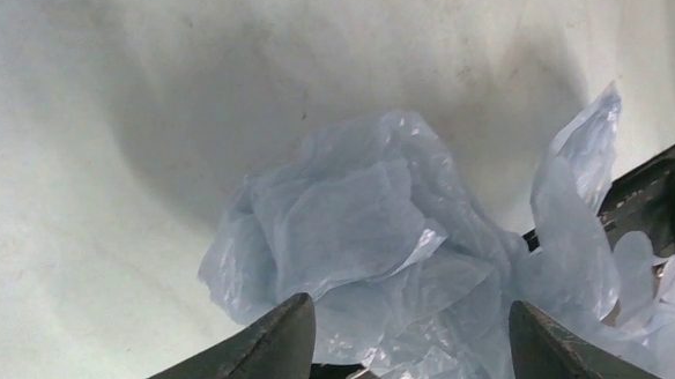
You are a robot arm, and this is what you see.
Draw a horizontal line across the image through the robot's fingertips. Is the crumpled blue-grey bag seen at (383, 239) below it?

no

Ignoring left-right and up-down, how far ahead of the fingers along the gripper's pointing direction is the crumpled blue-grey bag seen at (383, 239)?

approx. 2.7 centimeters

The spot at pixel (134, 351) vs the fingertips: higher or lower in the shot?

lower

